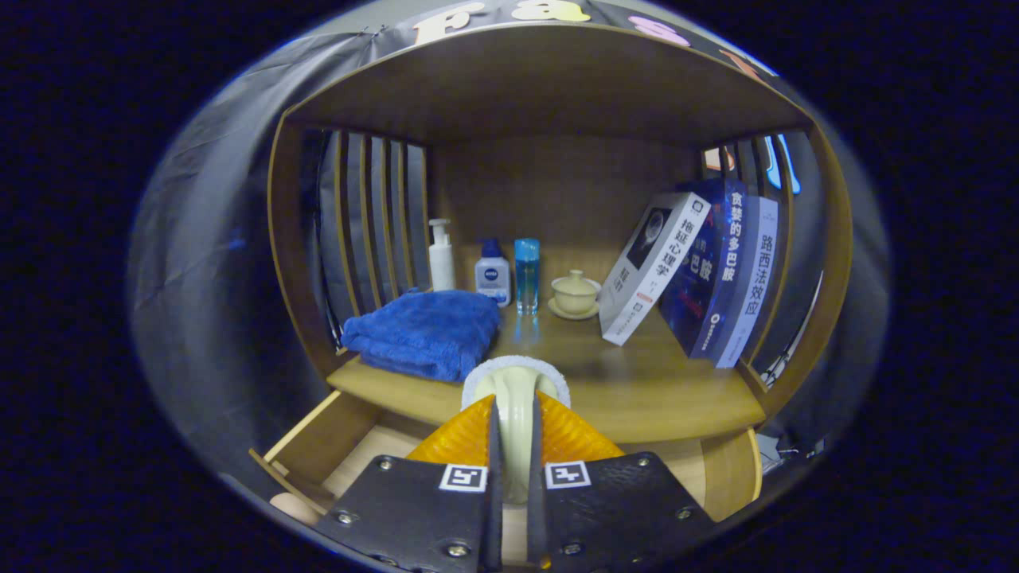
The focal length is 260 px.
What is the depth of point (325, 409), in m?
0.227
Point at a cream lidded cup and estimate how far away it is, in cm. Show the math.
Location: (575, 293)
Opposite edges: (553, 292), (596, 297)
Span in the image = √((596 − 553)² + (297 − 292)²) = 43 px
True span ≈ 6.7 cm
Depth = focal length × true span ÷ span in the image = 260 × 6.7 ÷ 43 = 40.5 cm
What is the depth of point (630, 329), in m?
0.324
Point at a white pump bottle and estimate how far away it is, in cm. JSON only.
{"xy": [440, 259], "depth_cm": 43.2}
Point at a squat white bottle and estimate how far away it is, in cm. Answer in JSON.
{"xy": [493, 275], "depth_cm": 43.5}
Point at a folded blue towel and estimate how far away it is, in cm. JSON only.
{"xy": [426, 330], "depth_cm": 27.3}
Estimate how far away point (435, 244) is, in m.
0.433
